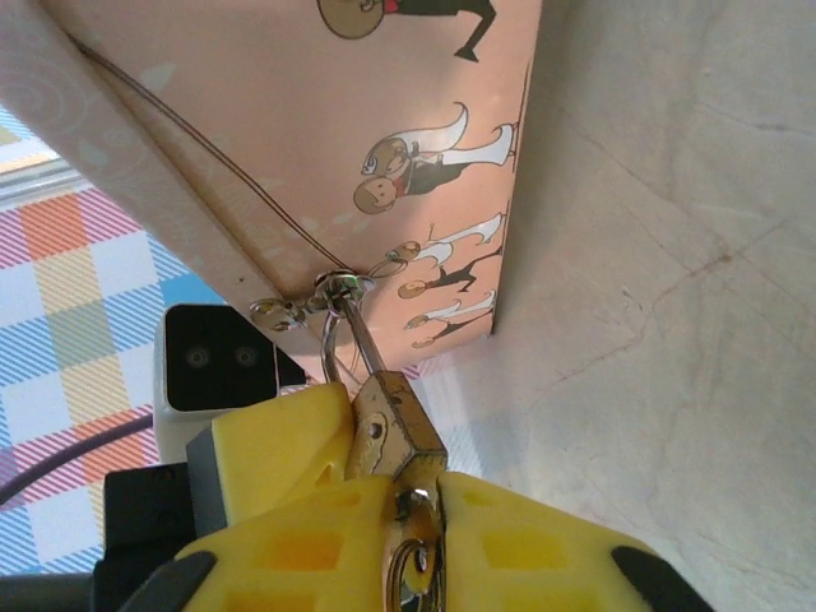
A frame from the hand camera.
<question>how far away is the pink tin at (319, 140) from the camera in this shot
(in mm)</question>
<answer>97 mm</answer>
<question>distance from camera to the key at (416, 561) in mm?</question>
<answer>92 mm</answer>
<question>How far must the fingertips go to be at the padlock at (395, 427) in mm?</question>
<answer>13 mm</answer>
